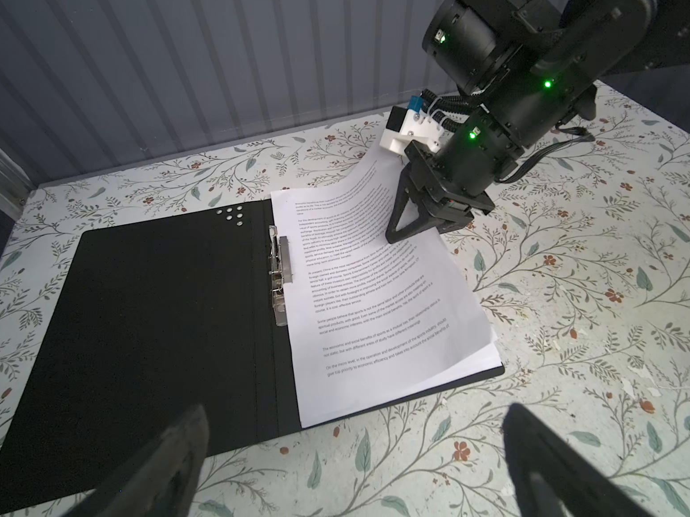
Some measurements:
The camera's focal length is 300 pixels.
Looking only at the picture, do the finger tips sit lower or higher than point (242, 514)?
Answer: The finger tips are higher in the picture.
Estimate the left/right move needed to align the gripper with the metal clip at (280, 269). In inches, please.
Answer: My estimate is 3.5in to the left.
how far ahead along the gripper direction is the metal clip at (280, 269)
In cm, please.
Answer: The metal clip at (280, 269) is 26.7cm ahead.
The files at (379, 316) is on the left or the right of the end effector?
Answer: Hmm, right.
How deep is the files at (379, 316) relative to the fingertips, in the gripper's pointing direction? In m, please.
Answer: 0.215m from the fingertips.
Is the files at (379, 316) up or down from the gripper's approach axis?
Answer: Move down.
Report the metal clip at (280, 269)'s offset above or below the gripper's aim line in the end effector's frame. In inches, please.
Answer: It's 4.0in down in the gripper's frame.
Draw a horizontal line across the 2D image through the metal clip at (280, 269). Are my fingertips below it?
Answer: Yes.
